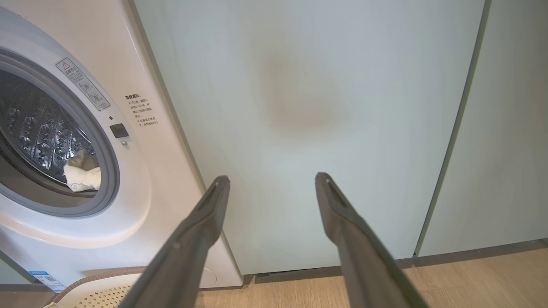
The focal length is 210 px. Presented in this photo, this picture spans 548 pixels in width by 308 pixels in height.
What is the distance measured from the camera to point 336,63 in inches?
10.59

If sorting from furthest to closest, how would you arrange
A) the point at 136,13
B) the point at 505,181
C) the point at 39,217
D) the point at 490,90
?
the point at 39,217
the point at 505,181
the point at 490,90
the point at 136,13

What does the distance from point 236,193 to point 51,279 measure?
652 mm

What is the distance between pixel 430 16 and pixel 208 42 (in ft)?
0.892

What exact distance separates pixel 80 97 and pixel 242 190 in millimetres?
285

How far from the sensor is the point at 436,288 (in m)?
0.489

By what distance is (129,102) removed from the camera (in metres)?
0.290

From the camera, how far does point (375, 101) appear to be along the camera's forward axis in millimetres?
296

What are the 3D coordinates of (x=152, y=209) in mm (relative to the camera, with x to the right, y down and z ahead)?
(-228, 107, 397)

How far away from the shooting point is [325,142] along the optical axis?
0.327m

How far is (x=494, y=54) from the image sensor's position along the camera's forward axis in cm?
26.3

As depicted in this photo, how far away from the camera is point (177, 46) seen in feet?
0.838

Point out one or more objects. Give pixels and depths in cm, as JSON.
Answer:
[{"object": "pale wall panel", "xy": [269, 179], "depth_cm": 36.2}]

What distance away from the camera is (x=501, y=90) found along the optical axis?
28.8 cm

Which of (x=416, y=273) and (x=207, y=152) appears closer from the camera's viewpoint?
(x=207, y=152)

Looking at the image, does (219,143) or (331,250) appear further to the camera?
(331,250)

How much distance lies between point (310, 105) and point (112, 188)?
395 mm

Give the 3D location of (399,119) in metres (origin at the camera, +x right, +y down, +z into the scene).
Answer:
(0.190, -0.051, 0.310)
